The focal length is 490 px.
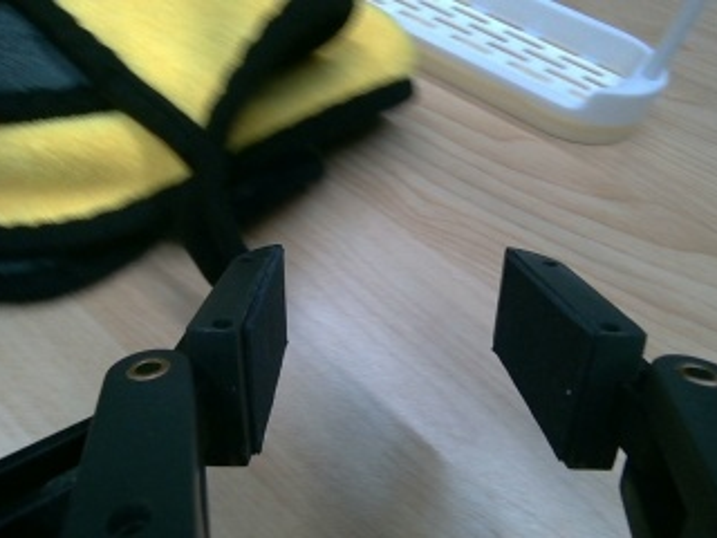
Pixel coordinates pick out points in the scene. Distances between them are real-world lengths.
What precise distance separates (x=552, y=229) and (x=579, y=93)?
80 mm

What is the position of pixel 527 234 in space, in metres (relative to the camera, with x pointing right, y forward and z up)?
(0.061, 0.177, 0.013)

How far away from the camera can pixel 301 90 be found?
168 mm

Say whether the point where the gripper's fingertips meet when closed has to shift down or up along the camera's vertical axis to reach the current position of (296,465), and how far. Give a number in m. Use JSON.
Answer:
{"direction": "down", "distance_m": 0.042}

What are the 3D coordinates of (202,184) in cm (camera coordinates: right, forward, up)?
(-4.3, 13.3, 2.3)

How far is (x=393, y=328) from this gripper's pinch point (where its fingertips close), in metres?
0.035

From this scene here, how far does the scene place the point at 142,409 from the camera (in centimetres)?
6.0

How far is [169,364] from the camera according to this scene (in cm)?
6.8

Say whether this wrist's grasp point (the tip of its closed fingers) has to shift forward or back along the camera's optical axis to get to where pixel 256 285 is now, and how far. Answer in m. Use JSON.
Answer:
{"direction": "back", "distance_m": 0.028}

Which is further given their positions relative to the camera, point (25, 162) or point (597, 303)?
point (25, 162)

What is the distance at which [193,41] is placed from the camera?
0.469 ft

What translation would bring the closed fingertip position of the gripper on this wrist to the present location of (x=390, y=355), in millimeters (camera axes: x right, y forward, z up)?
(2, 28, -18)

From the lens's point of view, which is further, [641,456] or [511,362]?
[511,362]

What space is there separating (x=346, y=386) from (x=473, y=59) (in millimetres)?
165

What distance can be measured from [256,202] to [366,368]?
0.228ft

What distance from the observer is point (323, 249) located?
6.35 inches

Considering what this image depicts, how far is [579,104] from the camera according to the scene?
0.666ft

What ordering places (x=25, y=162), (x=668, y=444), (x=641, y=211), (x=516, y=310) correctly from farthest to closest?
(x=641, y=211) > (x=25, y=162) > (x=516, y=310) > (x=668, y=444)

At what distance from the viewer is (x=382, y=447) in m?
0.124

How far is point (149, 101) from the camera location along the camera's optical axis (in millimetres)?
132

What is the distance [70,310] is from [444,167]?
140mm

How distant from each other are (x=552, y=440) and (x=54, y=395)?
0.118m

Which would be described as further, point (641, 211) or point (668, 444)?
point (641, 211)

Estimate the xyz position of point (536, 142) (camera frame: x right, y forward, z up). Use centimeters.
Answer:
(7.7, 21.2, 5.5)

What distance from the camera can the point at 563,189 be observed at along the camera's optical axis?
194mm

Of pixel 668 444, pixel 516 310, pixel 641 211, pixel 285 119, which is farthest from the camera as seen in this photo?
pixel 641 211

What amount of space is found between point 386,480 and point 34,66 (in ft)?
0.496
